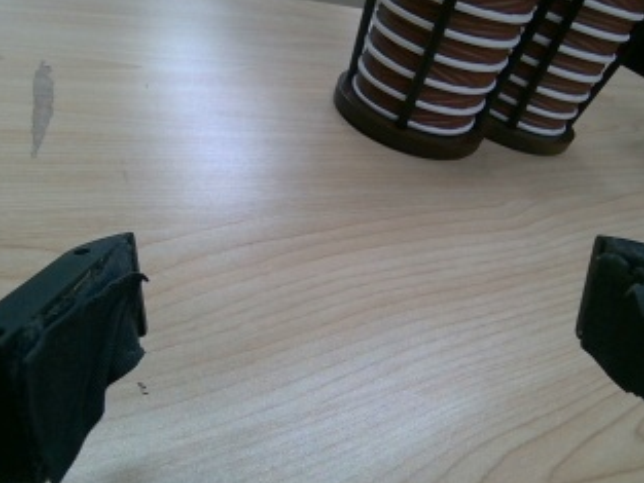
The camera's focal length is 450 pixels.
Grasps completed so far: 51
> The spot at pixel (332, 223) closer than 9 centimetres to the lens?
nope
> Which is nearer to us in this shot, the spot at pixel (252, 202) or the holder bases seen at (408, 138)?
the spot at pixel (252, 202)
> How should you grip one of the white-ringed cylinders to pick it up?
Gently around its sides, keeping it upright
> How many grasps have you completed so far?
51 grasps
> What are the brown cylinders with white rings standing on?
A light wooden tabletop
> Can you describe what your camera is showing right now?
Between my two dark gripper fingers is a light wood-grain tabletop, with two brown cylindrical objects ringed by white bands standing near the top right.
